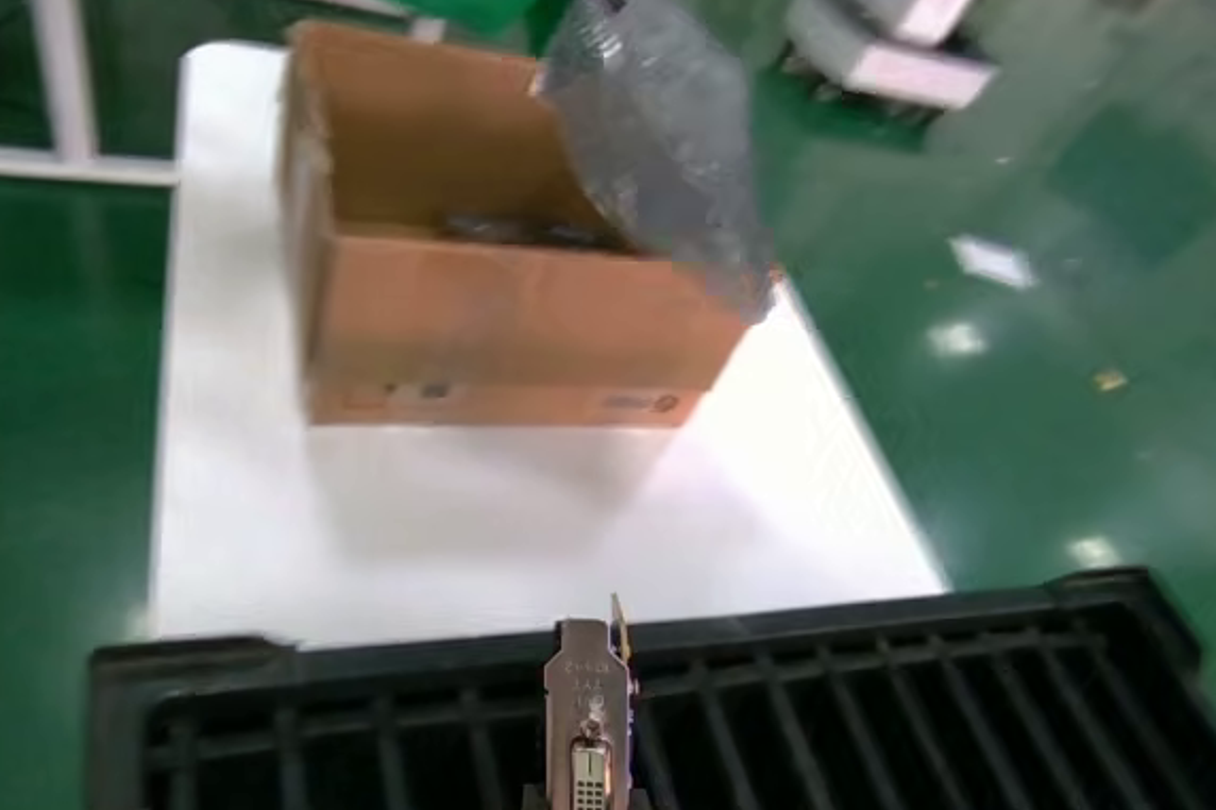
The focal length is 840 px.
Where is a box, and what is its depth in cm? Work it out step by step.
Pixel: (411, 139)
Endpoints: (511, 424), (515, 58)
Size in pixels = √((515 - 511)² + (424 - 58)²) = 366 px
True size ≈ 28.8 cm
Distance = focal length · true size / size in pixels = 840 · 28.8 / 366 = 66.1 cm
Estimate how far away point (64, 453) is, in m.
1.299
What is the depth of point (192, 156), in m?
0.726
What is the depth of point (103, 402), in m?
1.380
